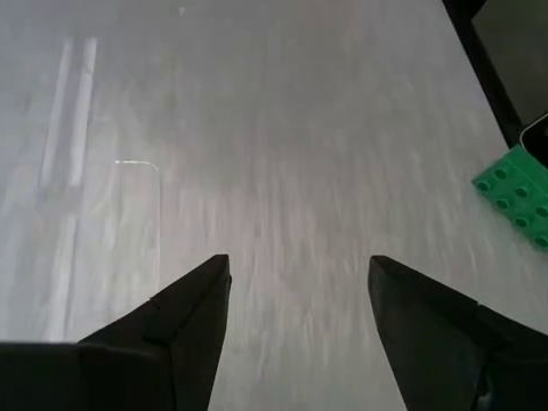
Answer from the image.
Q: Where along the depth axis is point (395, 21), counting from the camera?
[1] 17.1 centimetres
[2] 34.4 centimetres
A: 2
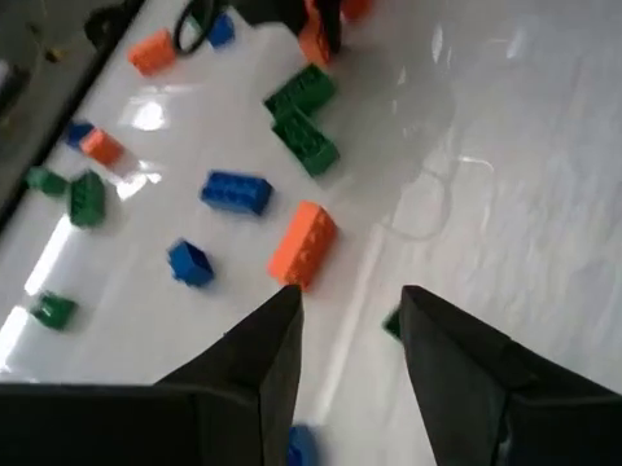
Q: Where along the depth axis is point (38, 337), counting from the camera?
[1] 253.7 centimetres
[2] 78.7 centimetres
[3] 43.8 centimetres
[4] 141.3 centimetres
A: 3
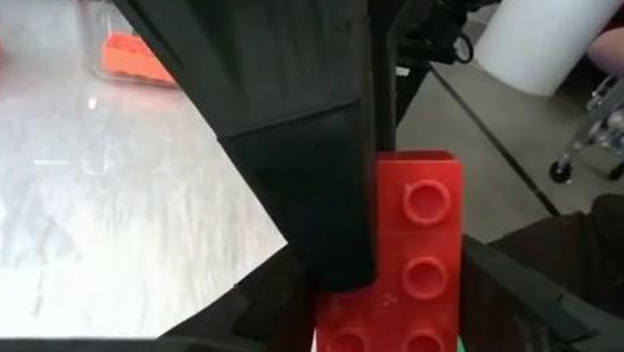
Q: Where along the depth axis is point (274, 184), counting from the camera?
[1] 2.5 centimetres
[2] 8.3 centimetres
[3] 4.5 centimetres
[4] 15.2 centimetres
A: 2
